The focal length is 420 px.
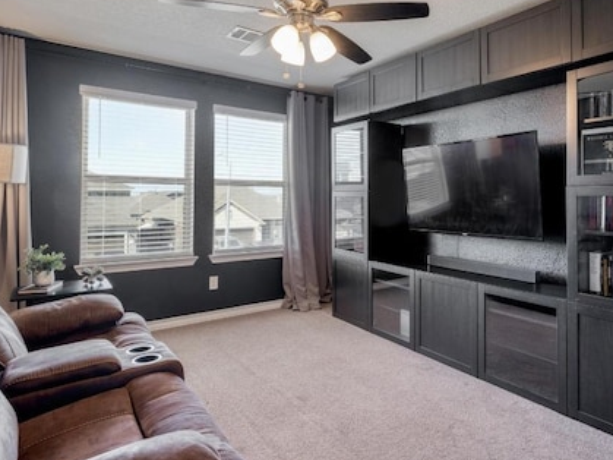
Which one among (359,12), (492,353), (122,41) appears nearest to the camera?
(359,12)

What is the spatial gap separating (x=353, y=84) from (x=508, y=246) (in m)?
2.18

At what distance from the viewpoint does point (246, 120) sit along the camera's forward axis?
4.71 metres

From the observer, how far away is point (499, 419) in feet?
7.87

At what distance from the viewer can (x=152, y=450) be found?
46.6 inches

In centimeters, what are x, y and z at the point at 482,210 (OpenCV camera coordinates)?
(134, -15, 306)

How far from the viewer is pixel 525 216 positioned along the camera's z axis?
2.75 meters

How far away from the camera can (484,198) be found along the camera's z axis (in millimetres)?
3022

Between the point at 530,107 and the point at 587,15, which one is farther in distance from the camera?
the point at 530,107

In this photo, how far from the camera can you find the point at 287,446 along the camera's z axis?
2.31 metres

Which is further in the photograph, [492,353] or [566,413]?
[492,353]

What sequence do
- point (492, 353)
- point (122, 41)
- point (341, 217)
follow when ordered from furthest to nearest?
point (341, 217) > point (122, 41) > point (492, 353)

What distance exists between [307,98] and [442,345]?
10.3 feet

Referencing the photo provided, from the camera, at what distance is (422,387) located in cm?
284

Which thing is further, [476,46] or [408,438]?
[476,46]

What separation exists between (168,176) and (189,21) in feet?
5.43

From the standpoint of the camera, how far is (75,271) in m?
3.97

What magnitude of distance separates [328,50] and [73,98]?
2677 mm

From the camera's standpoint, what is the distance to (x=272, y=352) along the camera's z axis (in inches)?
142

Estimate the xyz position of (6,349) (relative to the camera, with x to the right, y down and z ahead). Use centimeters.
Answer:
(-124, 49, 205)

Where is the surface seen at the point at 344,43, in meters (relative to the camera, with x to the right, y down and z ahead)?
(0.22, -1.09, 2.39)

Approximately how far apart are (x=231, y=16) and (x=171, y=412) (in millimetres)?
2530

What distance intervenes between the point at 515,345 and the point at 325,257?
2.71 meters
